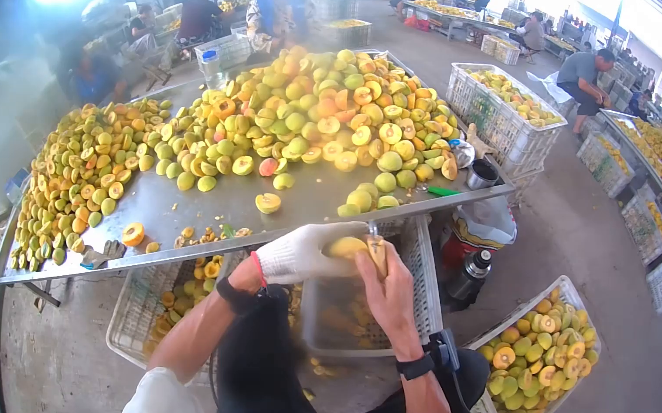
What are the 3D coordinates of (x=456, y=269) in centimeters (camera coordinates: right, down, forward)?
(43.9, 21.9, 84.8)

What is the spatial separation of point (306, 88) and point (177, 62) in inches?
125.20

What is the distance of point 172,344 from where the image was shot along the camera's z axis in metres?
0.288

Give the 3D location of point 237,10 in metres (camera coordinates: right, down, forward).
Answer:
(-1.457, -3.040, 3.138)

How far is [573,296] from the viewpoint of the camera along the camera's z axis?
2.094 ft

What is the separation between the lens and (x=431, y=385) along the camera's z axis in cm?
29.6

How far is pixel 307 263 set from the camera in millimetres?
340

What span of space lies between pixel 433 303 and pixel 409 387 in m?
0.387

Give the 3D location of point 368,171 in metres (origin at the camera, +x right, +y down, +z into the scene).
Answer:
(0.110, -0.103, 0.786)

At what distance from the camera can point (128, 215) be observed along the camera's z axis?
68.5 cm

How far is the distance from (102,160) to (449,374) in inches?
48.02

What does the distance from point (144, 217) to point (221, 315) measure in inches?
22.32

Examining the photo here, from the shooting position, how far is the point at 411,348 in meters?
0.320

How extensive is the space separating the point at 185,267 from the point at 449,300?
105.6 cm

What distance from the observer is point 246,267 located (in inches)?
13.15

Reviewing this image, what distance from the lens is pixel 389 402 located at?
16.27 inches

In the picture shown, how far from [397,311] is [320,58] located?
78.9cm

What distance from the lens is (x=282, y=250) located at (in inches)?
13.33
